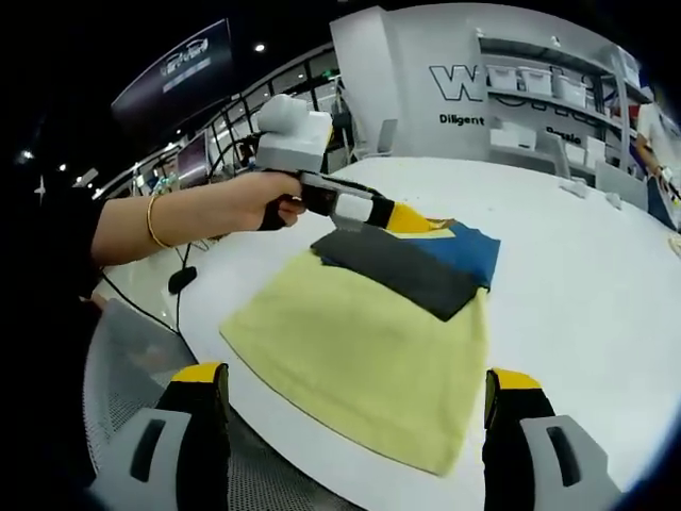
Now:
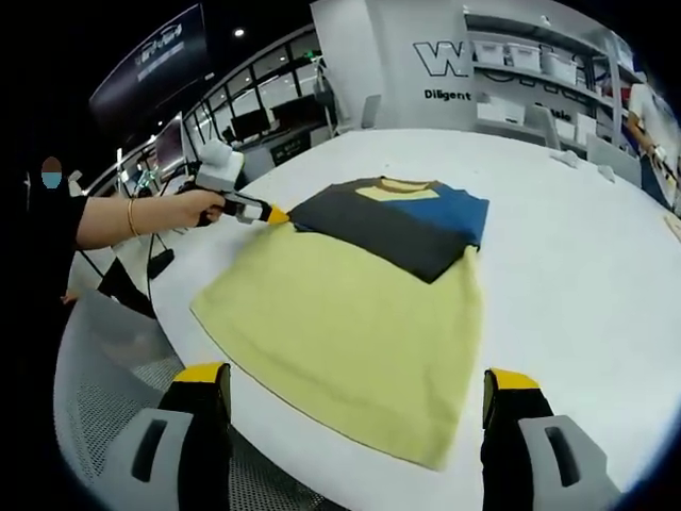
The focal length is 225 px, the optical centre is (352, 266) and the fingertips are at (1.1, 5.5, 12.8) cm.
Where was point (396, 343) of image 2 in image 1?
[414, 372]
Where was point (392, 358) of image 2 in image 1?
[409, 384]
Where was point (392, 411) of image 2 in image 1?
[407, 428]
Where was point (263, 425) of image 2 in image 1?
[286, 433]
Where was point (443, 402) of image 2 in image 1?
[450, 421]
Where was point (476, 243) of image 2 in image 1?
[486, 285]
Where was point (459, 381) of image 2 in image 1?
[465, 404]
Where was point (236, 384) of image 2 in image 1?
[262, 398]
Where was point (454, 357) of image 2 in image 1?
[463, 385]
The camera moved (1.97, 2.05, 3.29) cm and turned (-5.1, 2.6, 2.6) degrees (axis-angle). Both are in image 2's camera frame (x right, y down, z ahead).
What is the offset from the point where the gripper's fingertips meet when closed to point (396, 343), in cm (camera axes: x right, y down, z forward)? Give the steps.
Match in image 1: (414, 372)
Lens distortion: too large to triangulate
Depth by eye ~ 19.3 cm
Right of the camera ~ 4.0 cm
Down from the camera ~ 7.0 cm
From the fingertips = (right, down, depth) - fingertips = (4.0, 7.0, 19.3) - (1.1, 5.5, 12.8) = (2.9, 1.5, 6.5) cm
Would the fingertips close on that exact spot? no
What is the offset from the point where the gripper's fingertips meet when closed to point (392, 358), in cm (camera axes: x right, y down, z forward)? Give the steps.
Match in image 1: (409, 384)
Lens distortion: too large to triangulate
Depth by eye ~ 18.3 cm
Right of the camera ~ 3.4 cm
Down from the camera ~ 8.0 cm
From the fingertips = (right, down, depth) - fingertips = (3.4, 8.0, 18.3) - (1.1, 5.5, 12.8) = (2.3, 2.5, 5.5) cm
Would the fingertips close on that exact spot? no
